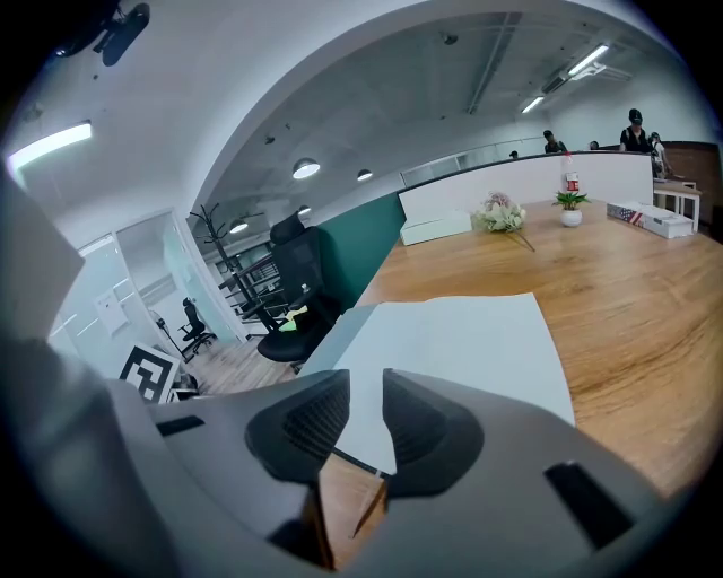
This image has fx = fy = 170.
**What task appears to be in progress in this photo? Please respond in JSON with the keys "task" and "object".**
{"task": "handling or positioning over a sheet with a gripper", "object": "large pale sheet resembling paper"}

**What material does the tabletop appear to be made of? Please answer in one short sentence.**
The tabletop appears to be made of wood or a wood-effect laminate.

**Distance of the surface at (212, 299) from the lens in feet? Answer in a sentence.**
I'd say 7ft.

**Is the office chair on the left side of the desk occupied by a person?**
No, nobody is sitting in it.

